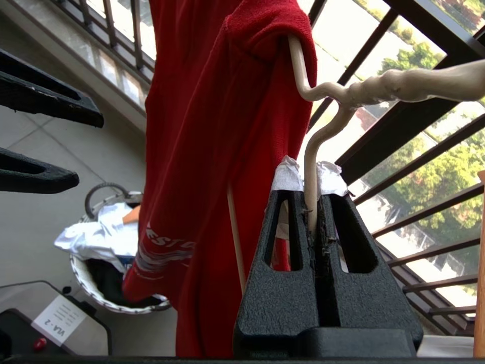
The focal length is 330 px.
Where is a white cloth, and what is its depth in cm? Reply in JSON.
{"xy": [103, 239], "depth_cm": 97.0}
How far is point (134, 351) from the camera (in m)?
1.10
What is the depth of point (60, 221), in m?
1.29
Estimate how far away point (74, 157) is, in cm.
141.3
